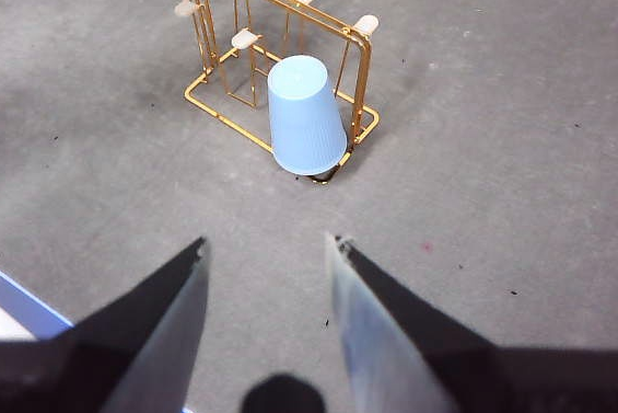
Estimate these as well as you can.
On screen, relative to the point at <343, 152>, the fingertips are lower.
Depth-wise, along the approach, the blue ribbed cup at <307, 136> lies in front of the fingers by 32.4 centimeters.
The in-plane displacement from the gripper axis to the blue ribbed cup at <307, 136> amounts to 3.0 centimeters right and 8.0 centimeters down.
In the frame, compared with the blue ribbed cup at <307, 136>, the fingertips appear lower.
